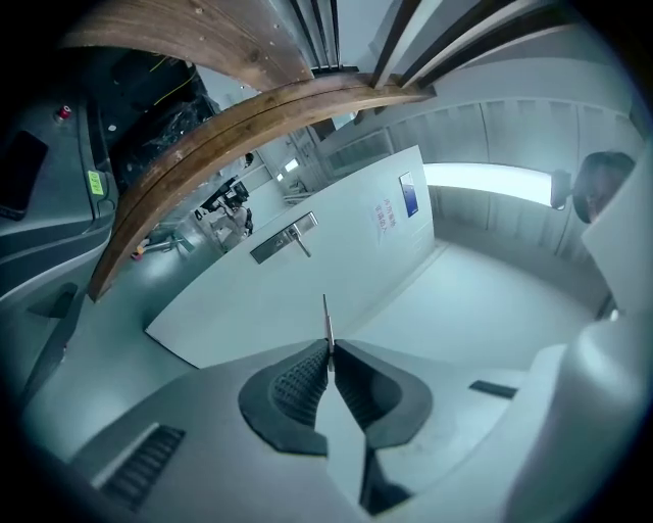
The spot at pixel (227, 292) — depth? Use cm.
65.1 centimeters
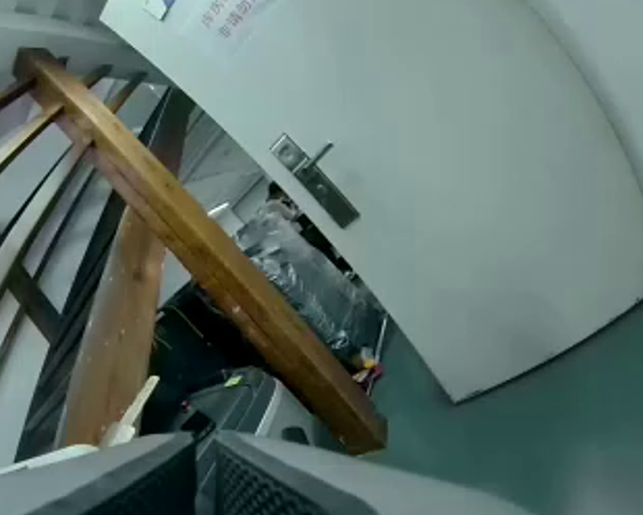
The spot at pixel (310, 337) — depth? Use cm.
123.4 centimeters
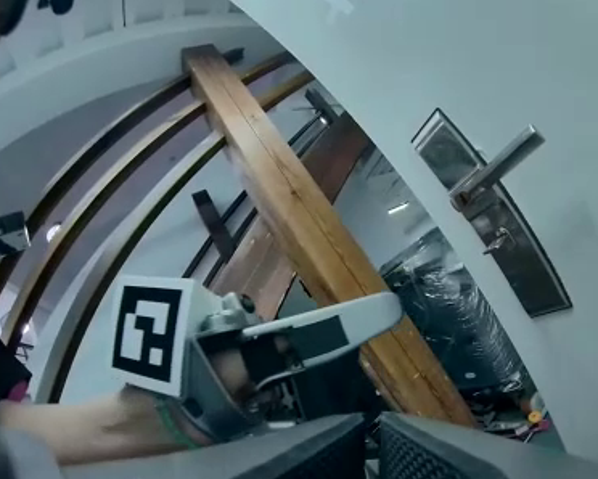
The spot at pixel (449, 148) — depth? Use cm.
30.3 centimeters
